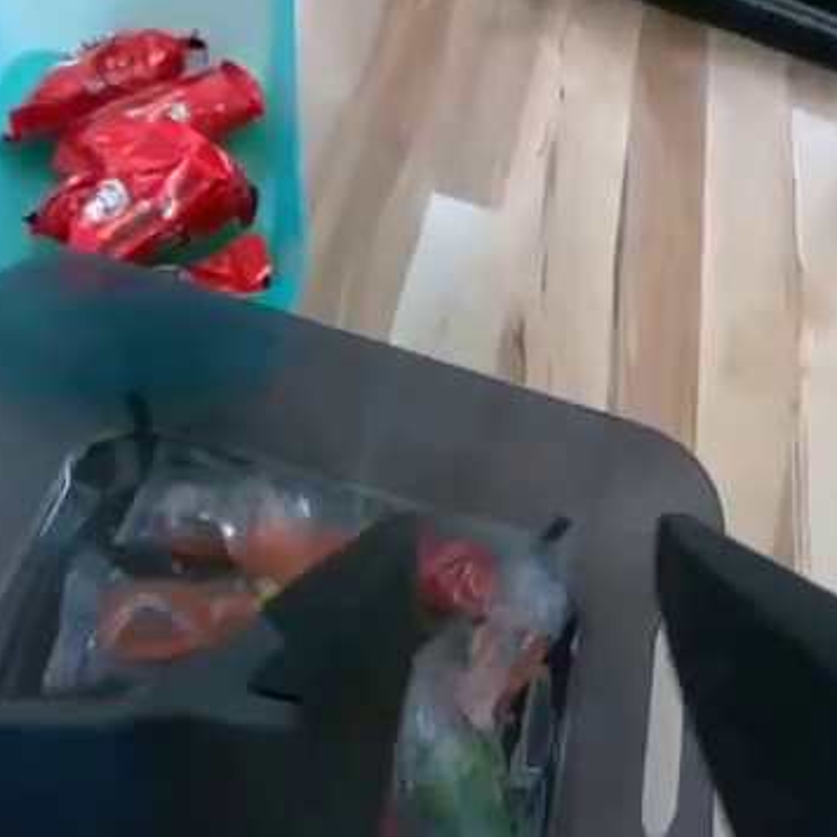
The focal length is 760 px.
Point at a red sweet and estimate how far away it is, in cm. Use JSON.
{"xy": [135, 59], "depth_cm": 30.6}
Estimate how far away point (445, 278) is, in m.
0.322
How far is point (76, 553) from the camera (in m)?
0.230
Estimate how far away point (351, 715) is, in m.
0.070
